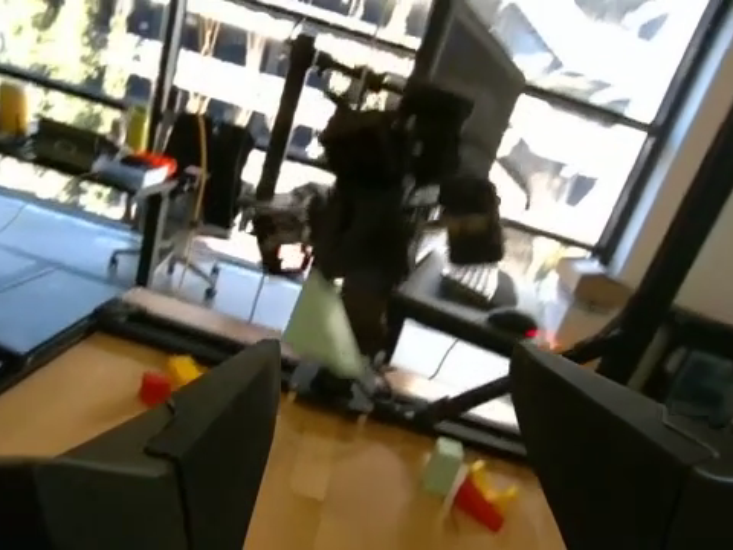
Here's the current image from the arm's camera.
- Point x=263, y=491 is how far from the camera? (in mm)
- Around 540 millimeters.
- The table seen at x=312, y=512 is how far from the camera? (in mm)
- Around 536 millimeters.
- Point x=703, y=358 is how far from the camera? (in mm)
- Around 3365 millimeters.
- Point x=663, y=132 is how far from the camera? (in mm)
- Around 3399 millimeters.
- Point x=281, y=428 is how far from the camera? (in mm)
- Around 655 millimeters.
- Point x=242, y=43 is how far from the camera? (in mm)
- Around 3235 millimeters.
